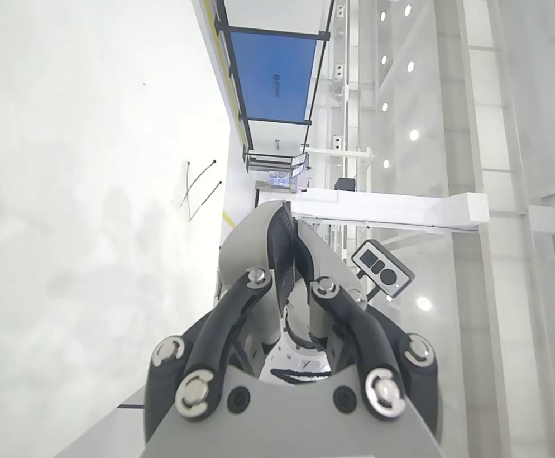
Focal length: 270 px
the point at (440,118) depth ... 381.7 cm
the point at (202,139) behind the point at (101,387) (depth) ... 26.7 cm
the point at (190,242) depth estimate ... 52.1 cm
measured depth of the point at (42,67) ... 17.3 cm
the point at (99,277) camera distance ... 25.7 cm
the point at (101,387) / the point at (440,118) distance ... 487.5 cm
camera range to the point at (549,62) ... 256.0 cm
